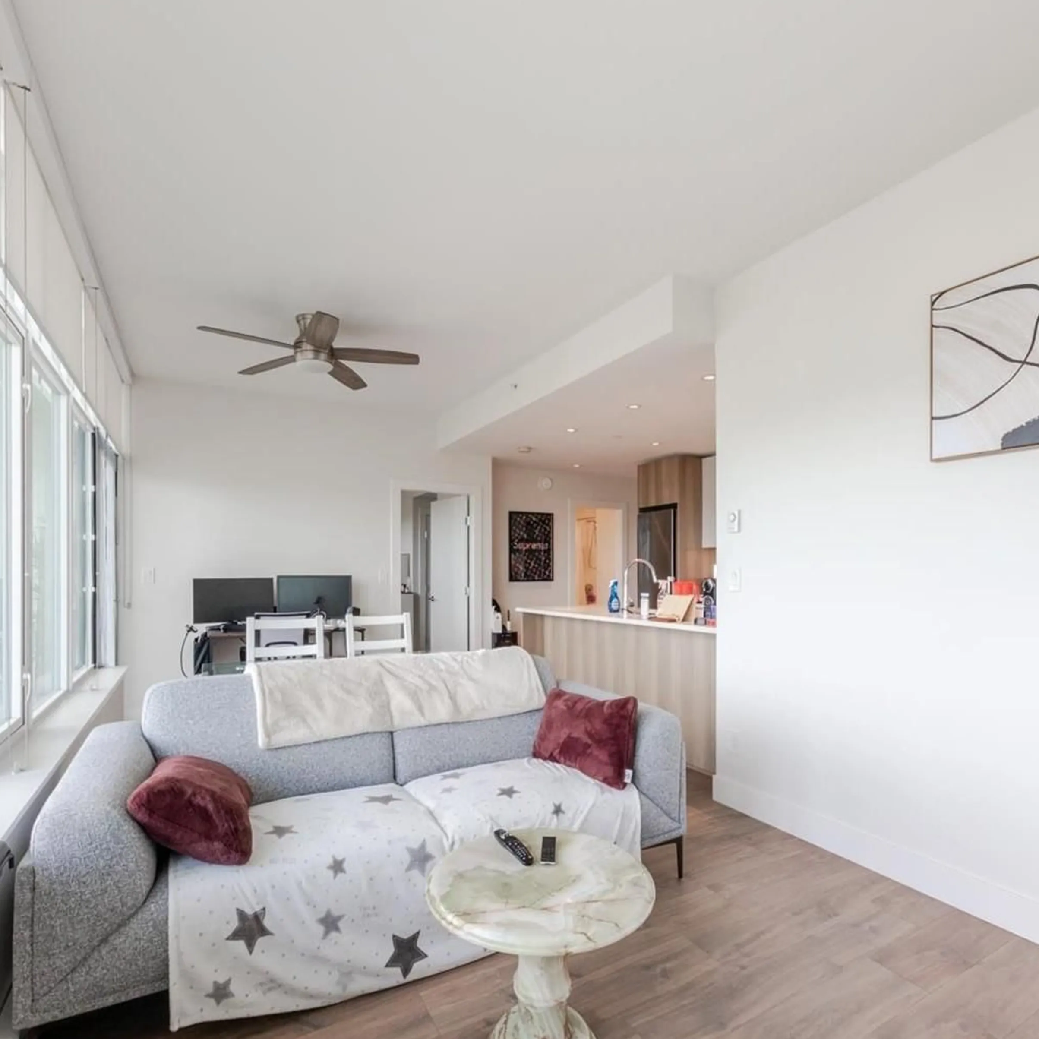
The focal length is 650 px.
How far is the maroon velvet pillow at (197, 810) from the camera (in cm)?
170.9
